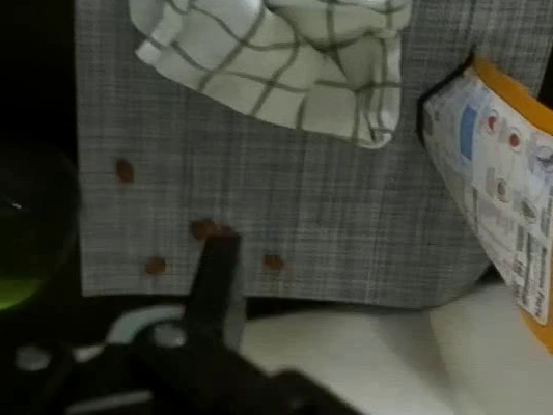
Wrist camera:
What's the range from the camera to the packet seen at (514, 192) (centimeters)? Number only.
43.6
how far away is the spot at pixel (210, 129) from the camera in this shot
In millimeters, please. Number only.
548
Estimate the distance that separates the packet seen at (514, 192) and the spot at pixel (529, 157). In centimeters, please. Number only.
3.2
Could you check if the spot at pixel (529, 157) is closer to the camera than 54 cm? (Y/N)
Y
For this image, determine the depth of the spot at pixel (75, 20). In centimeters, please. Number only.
49.5
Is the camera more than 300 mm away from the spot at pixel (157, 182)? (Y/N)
Y
